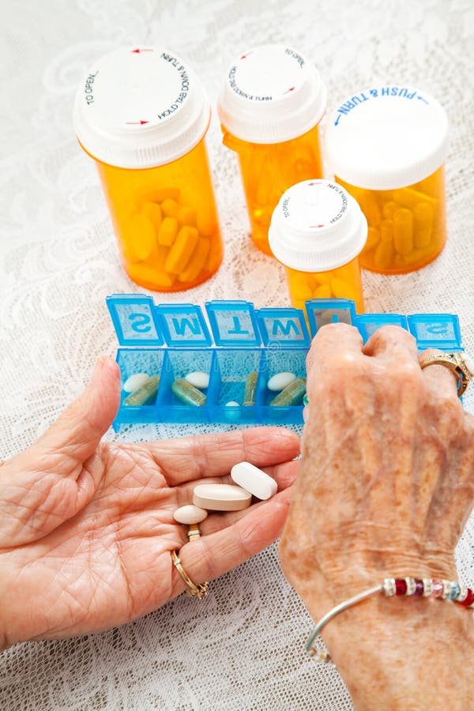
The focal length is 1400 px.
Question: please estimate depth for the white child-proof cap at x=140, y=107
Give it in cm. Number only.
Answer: 51.7

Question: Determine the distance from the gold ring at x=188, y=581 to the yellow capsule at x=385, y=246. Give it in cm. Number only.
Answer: 16.3

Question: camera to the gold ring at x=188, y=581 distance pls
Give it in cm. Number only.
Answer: 47.6

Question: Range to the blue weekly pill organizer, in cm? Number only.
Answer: 54.0

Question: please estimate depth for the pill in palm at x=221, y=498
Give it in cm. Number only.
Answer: 48.6

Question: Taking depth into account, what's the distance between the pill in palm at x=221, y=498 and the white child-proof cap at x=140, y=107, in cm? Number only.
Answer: 14.8

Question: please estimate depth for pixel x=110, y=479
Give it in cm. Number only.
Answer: 49.5

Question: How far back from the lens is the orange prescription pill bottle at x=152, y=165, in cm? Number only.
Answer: 51.8

